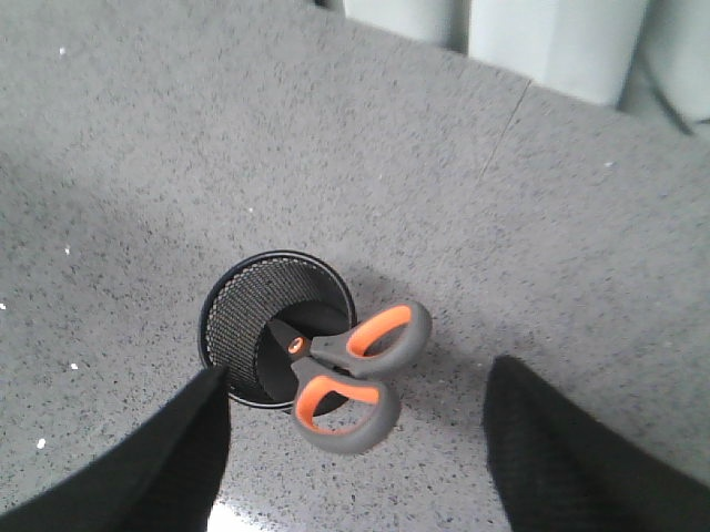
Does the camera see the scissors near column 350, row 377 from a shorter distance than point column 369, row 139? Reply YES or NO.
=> YES.
